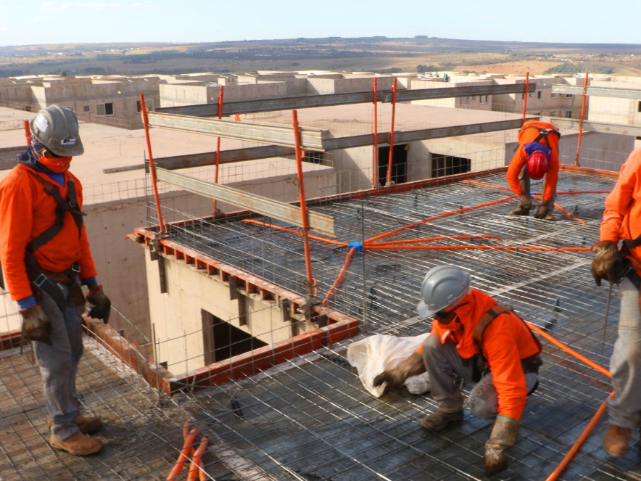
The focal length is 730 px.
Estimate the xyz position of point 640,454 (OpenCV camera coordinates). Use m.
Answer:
(2.02, 1.35, 4.53)

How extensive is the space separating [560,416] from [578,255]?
4.10m

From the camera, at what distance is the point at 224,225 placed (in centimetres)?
1071

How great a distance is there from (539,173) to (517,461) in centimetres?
596

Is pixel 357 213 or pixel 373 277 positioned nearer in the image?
pixel 373 277

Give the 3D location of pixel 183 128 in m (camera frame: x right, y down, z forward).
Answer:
(-1.57, -1.28, 8.35)

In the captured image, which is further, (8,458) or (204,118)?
(204,118)

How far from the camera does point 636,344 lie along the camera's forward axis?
413 cm

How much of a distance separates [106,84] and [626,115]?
3298 centimetres

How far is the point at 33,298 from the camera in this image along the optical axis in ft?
14.3

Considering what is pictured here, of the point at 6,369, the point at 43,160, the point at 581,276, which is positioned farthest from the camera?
the point at 581,276

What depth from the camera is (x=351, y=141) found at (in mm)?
10889

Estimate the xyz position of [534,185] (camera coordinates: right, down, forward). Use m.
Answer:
(3.75, -0.96, 12.68)

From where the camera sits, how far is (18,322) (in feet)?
50.2

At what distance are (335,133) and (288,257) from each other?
50.5ft

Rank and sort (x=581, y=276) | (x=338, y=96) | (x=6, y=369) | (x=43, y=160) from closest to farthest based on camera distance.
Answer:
(x=43, y=160) → (x=6, y=369) → (x=581, y=276) → (x=338, y=96)

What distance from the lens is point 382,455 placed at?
15.2ft

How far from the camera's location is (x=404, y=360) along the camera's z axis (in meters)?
5.04

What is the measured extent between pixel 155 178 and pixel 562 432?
6.08 metres

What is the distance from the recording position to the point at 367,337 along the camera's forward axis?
20.4 feet

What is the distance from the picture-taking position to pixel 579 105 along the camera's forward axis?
1681 inches

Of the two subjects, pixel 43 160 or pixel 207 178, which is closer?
pixel 43 160

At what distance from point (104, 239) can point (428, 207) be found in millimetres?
7322
